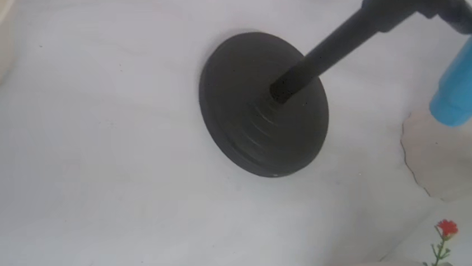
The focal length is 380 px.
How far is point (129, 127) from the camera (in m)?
0.255
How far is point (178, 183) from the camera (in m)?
0.257
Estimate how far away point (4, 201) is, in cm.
21.4
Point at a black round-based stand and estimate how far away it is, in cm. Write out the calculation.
Position in the image: (271, 135)
Opposite edges: (222, 43), (303, 166)
Apparent size = √((303 - 222)² + (166 - 43)²) = 147 px
Real size ≈ 10.8 cm
Depth = focal length · real size / apparent size = 380 · 10.8 / 147 = 27.9 cm
